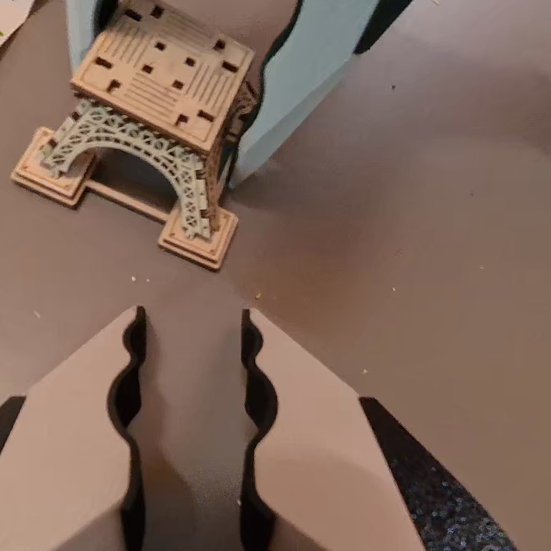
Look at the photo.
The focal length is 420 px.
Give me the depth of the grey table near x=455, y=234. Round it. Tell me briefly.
About 0.22 m from the camera.
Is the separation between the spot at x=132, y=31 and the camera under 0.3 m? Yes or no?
yes
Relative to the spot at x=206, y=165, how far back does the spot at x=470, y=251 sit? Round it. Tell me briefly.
The gap is 0.07 m.
